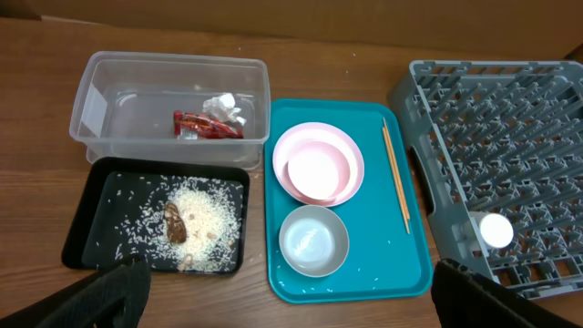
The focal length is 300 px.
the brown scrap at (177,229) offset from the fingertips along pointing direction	32.0 centimeters
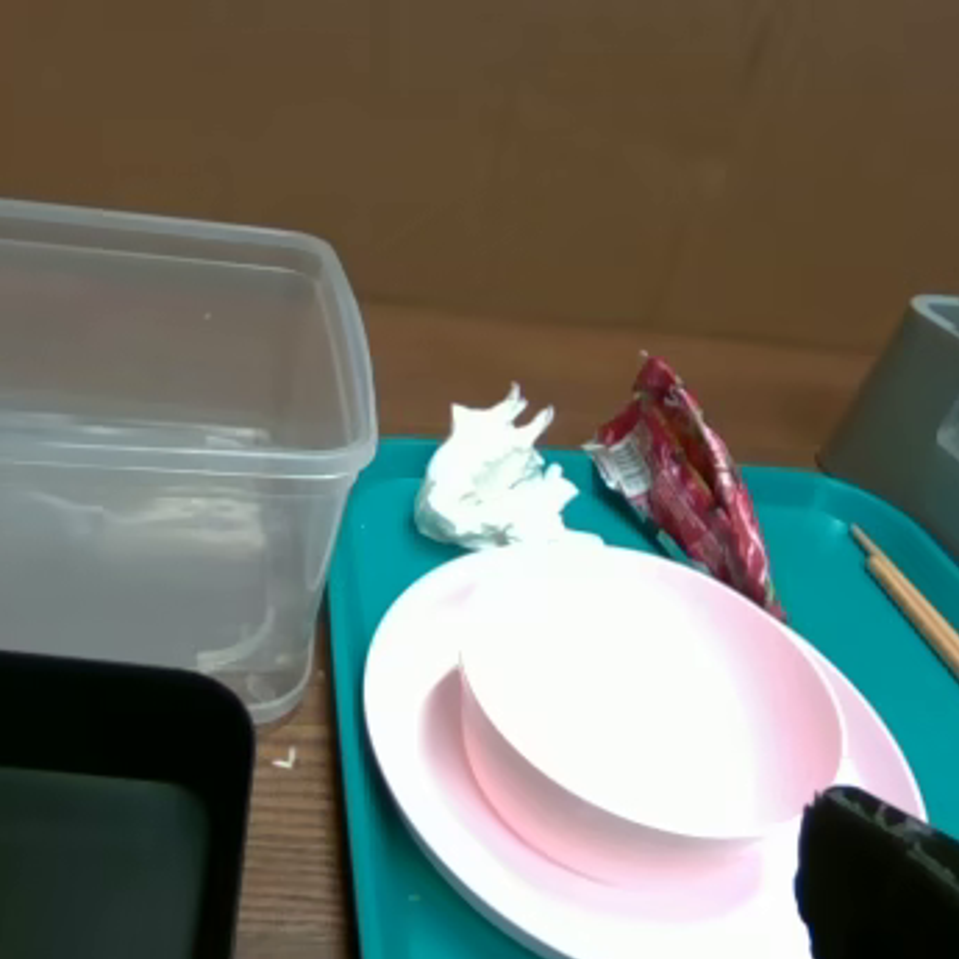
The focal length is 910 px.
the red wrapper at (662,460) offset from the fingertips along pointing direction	32.1 centimeters
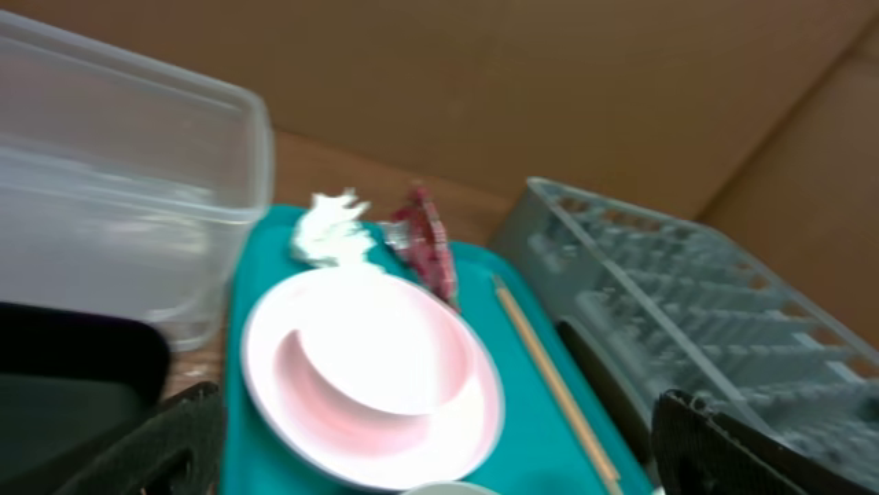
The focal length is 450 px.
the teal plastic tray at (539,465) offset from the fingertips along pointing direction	15.2 centimeters
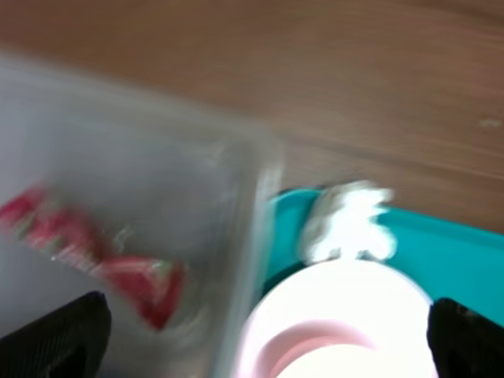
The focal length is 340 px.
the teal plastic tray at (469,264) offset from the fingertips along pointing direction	18.9 centimeters
